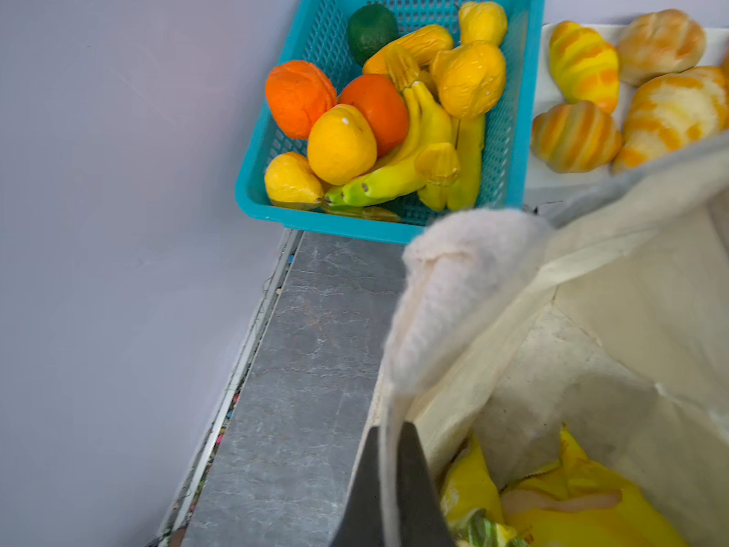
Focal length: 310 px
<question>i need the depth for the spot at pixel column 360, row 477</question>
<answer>Somewhere near 6.9 cm.</answer>
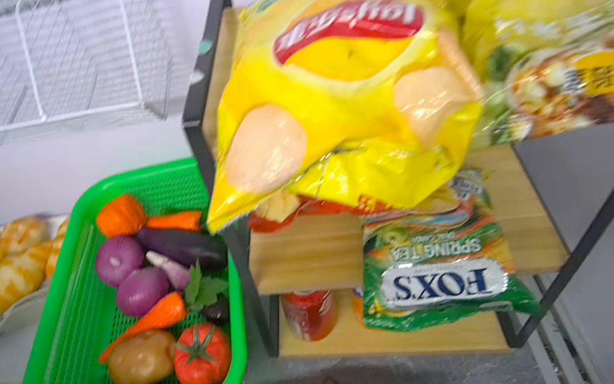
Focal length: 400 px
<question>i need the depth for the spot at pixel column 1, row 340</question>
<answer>Somewhere near 56.1 cm.</answer>
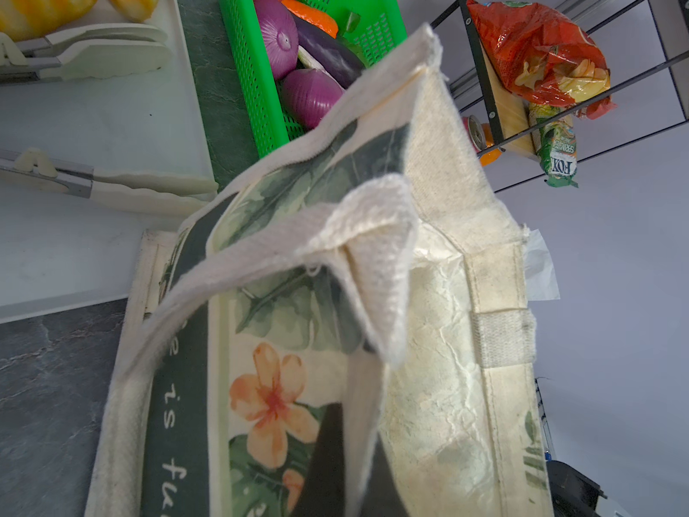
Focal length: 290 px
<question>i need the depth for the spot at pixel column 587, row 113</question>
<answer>Somewhere near 39.0 cm.</answer>
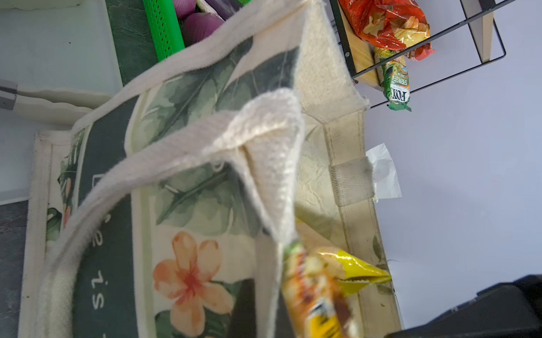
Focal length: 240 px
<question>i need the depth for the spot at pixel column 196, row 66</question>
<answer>Somewhere near 10.3 cm.</answer>
